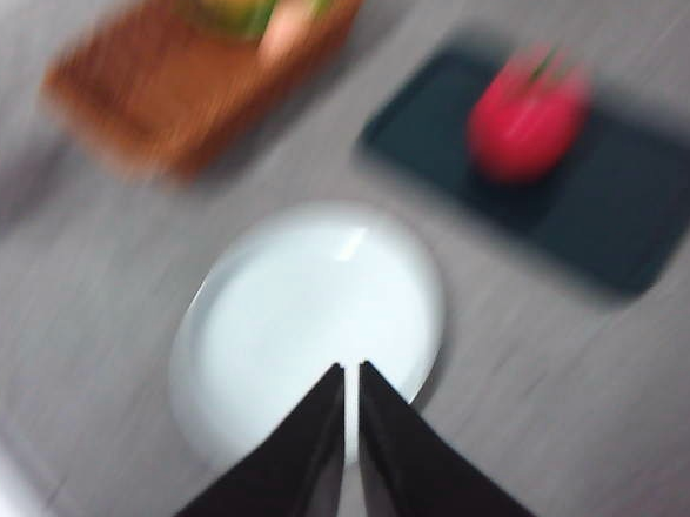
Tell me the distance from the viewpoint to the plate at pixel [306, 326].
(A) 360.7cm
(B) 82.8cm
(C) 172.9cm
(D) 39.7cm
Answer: D
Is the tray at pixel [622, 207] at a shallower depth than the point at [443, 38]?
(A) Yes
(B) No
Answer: A
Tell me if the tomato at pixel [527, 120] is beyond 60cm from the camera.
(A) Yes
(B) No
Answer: B
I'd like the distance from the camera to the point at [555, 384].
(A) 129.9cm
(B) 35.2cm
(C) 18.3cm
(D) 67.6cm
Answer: B
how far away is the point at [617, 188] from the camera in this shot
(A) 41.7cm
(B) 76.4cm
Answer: A
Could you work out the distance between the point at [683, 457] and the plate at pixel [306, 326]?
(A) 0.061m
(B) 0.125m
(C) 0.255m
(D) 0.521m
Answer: C
